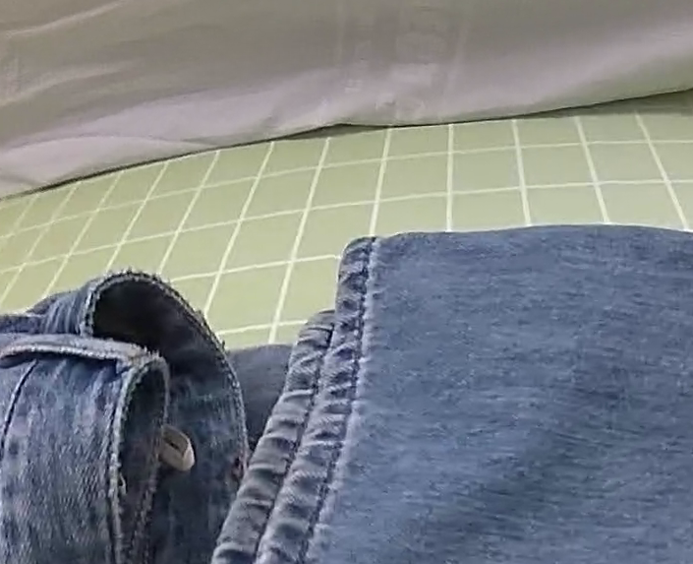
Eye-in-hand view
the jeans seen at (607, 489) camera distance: 0.199 meters
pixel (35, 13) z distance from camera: 0.403 meters
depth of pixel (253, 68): 0.425 meters
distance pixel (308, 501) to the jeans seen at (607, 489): 0.090 meters
